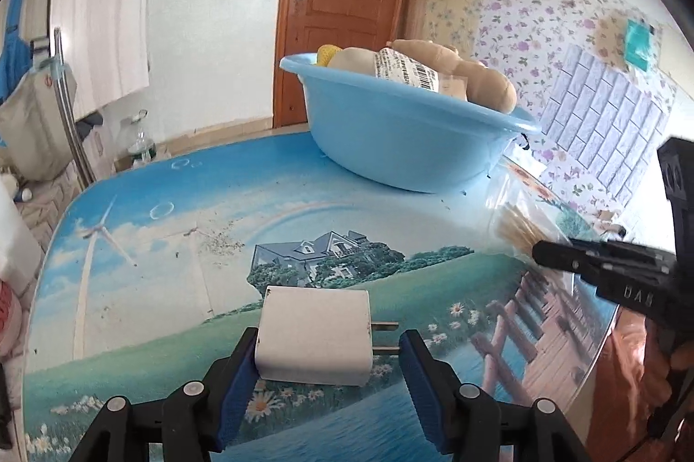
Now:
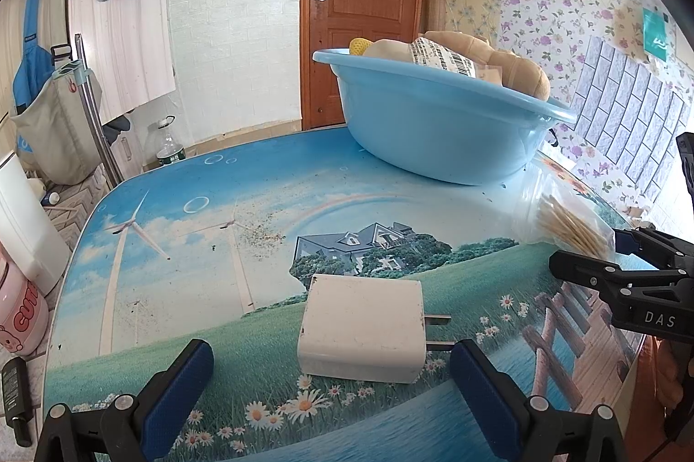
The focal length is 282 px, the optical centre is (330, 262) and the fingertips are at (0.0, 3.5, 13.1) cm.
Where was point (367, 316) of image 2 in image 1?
[316, 328]
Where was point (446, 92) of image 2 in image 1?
[405, 106]
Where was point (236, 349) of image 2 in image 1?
[197, 354]
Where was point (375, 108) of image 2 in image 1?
[337, 118]
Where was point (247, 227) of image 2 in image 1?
[209, 234]
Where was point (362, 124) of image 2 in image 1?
[324, 132]
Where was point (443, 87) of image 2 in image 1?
[403, 101]
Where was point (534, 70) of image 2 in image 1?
[500, 82]
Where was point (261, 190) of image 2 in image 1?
[223, 197]
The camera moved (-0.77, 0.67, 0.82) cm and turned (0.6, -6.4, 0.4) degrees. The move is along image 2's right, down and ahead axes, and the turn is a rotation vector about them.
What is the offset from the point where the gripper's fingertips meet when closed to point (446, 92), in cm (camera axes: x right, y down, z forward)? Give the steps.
Match in image 1: (405, 106)
Lens distortion: too large to triangulate
Estimated depth: about 13.5 cm
Right of the camera: about 6.9 cm
Down from the camera: about -10.1 cm
From the fingertips = (right, down, depth) - fingertips = (6.9, -10.1, 13.5) - (0.0, 3.5, 13.1) = (6.9, -13.6, 0.4) cm
Between the fingers? no
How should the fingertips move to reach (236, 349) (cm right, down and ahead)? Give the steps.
Match in image 1: (197, 354)
Lens distortion: too large to triangulate
Estimated depth: about 11.6 cm
Right of the camera: about -4.2 cm
Down from the camera: about 3.9 cm
From the fingertips = (right, down, depth) - fingertips = (-4.2, 3.9, 11.6) - (0.0, 3.5, 13.1) = (-4.2, 0.4, -1.5) cm
Between the fingers? maybe
